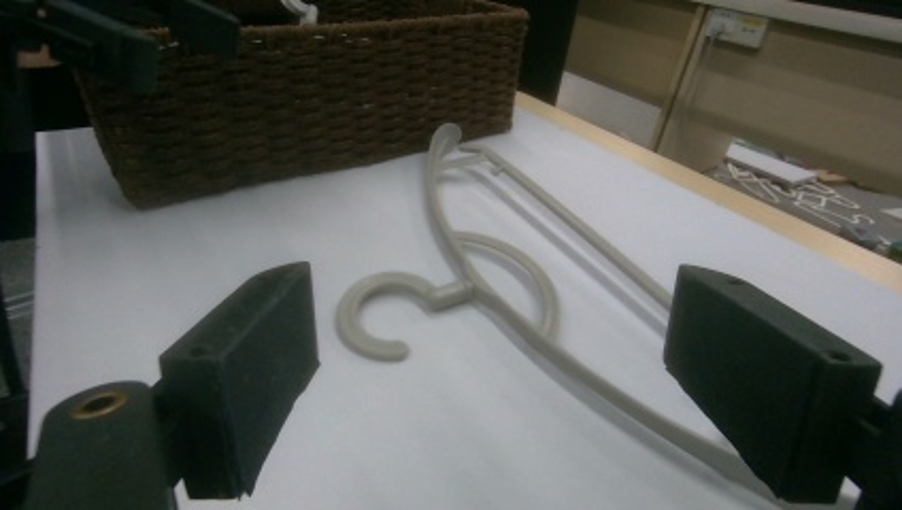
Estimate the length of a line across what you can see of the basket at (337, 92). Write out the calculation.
Physical size ≈ 37.2 cm
Opposite edges: (97, 129), (521, 45)
Apparent size = √((521 − 97)² + (129 − 45)²) = 432 px
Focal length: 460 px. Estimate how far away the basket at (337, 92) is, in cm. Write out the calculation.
Depth = focal length × physical size ÷ apparent size = 460 × 37.2 ÷ 432 = 39.6 cm
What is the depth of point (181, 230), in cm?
33.3
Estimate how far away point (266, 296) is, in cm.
7.8
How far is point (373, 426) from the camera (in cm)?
22.0
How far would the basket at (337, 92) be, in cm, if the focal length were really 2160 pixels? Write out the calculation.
Depth = focal length × physical size ÷ apparent size = 2160 × 37.2 ÷ 432 = 186.0 cm
